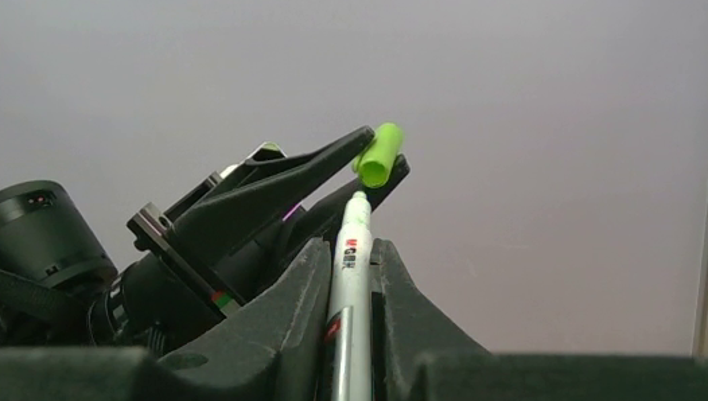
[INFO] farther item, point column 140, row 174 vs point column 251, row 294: Point column 140, row 174.
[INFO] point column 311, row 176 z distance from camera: 21 cm.
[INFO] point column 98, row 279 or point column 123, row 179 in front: Point column 98, row 279.
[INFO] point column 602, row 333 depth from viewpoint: 78 cm.
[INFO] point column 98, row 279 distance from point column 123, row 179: 36 cm.
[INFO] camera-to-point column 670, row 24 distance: 72 cm.
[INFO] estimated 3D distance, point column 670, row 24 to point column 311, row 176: 70 cm.
